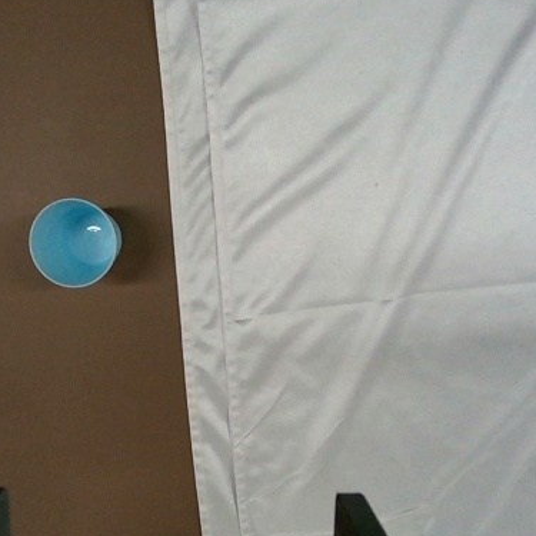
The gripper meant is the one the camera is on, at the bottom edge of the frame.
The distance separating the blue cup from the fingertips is 431 millimeters.
